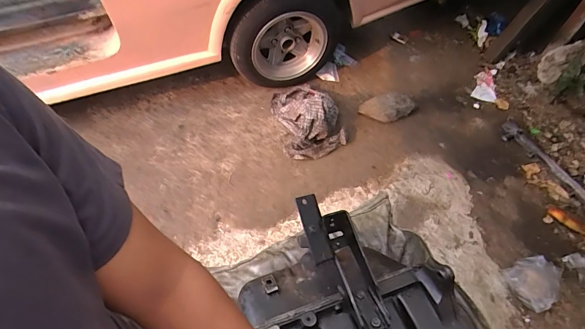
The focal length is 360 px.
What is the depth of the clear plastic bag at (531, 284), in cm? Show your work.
Edge pixels: (502, 275), (561, 275)
Physical size ≈ 21.7 cm
Size in pixels = 561 - 502 = 59 px
Depth = focal length · physical size / size in pixels = 360 · 21.7 / 59 = 132.4 cm
